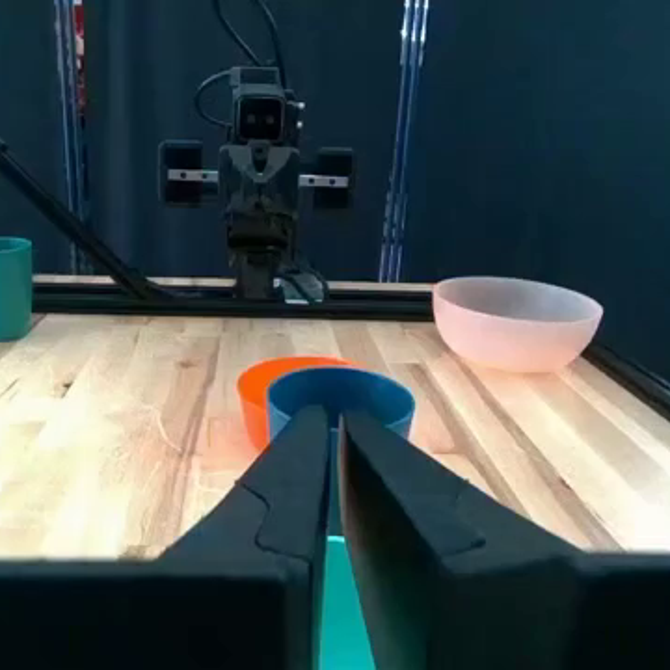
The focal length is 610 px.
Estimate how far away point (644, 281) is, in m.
1.616
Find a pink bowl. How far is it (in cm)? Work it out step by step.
Location: (514, 324)
Endpoints: (435, 316), (592, 333)
Apparent span = sqrt((592 - 435)**2 + (333 - 316)**2) = 158 px
Actual span ~ 15.5 cm
Depth = focal length * actual span / apparent span = 610 * 15.5 / 158 = 59.8 cm
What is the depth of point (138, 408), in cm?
52.2
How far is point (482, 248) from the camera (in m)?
1.626
